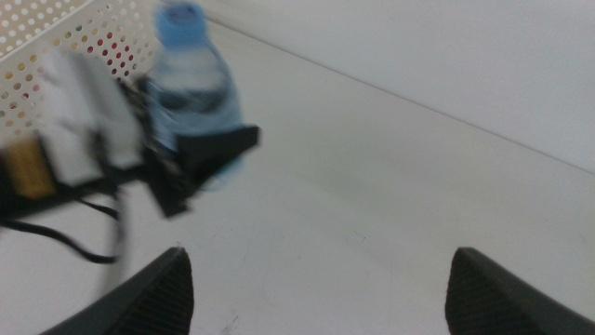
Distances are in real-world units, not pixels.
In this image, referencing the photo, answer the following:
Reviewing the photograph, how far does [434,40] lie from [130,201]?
0.393 m

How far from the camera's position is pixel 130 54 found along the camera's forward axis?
1.855 ft

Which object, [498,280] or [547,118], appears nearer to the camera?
[498,280]

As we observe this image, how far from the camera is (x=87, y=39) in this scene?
1.609 ft

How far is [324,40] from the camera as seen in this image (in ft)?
1.887

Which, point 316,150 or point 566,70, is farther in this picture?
point 316,150

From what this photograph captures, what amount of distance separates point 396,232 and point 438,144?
0.455 ft

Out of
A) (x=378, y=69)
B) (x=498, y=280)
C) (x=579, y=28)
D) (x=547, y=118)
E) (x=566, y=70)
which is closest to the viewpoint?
(x=498, y=280)

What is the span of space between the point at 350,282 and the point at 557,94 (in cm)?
29.4

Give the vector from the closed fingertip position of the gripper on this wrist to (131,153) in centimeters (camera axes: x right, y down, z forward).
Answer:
(-11.0, -4.3, 15.2)

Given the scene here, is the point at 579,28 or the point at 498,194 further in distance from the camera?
the point at 498,194

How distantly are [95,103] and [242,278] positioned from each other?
0.244 m

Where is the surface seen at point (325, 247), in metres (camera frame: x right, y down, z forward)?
(0.036, 0.082, 0.445)

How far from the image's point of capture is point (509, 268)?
42.7 centimetres

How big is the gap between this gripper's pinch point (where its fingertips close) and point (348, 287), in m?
0.316

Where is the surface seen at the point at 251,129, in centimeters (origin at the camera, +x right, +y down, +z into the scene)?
(-3.0, -3.0, 31.3)

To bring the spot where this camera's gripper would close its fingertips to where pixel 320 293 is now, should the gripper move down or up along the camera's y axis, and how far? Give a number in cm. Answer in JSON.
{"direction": "down", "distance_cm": 9.0}

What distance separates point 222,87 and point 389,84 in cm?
32.4

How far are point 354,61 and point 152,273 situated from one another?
1.697 feet

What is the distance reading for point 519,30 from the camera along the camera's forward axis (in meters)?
0.419

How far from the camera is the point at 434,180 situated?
0.492 m

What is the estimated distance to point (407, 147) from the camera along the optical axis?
1.709 ft

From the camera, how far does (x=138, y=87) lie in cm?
29.7

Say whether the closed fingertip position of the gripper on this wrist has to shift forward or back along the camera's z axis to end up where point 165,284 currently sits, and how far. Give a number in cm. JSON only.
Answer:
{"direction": "back", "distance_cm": 2.0}

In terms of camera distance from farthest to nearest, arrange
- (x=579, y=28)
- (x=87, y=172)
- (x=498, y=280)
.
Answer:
(x=579, y=28)
(x=87, y=172)
(x=498, y=280)

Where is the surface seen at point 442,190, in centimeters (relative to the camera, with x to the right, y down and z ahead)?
(17.3, 2.3, 48.4)

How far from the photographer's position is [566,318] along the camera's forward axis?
0.079m
